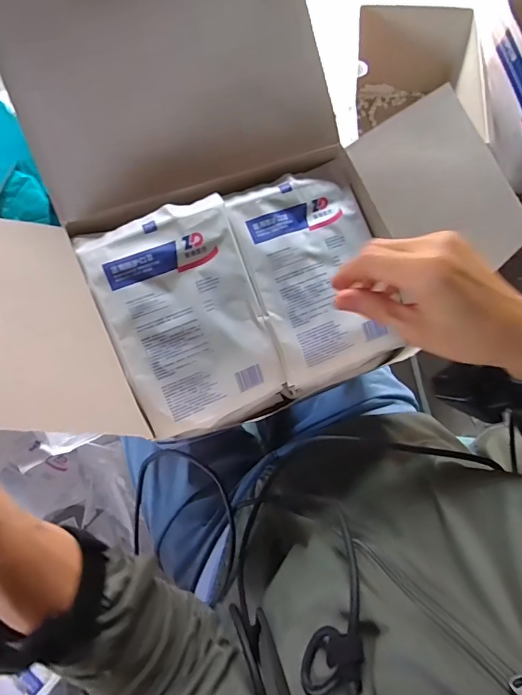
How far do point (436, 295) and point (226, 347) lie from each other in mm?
183

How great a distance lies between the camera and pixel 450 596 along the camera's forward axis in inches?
9.03

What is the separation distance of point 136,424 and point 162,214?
0.17 meters

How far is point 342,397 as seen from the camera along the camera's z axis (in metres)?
0.52

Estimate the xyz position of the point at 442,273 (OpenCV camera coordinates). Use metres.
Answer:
(0.103, -0.042, 0.248)

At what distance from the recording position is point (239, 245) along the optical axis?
38.0cm

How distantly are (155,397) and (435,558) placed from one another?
0.23 meters

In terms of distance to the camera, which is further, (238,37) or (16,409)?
(238,37)

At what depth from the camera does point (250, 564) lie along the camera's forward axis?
1.322ft

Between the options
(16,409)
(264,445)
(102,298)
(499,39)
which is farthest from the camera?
(499,39)

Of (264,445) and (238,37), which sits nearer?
(238,37)

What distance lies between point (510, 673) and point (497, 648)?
0.040ft

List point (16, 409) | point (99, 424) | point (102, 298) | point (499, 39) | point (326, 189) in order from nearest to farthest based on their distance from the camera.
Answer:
point (16, 409) → point (99, 424) → point (102, 298) → point (326, 189) → point (499, 39)

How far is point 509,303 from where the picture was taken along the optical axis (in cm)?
26.1

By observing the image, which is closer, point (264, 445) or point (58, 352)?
point (58, 352)

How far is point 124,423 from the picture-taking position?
0.31 metres

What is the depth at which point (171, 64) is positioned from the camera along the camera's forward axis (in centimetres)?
36.2

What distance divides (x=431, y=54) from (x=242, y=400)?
716 millimetres

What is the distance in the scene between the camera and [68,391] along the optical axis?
0.965 ft

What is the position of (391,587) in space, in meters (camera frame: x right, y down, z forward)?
(0.077, 0.140, 0.256)

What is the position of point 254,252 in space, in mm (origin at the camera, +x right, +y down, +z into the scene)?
(-6, -83, 381)

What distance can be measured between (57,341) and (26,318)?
0.082 ft

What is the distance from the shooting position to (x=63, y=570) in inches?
9.40
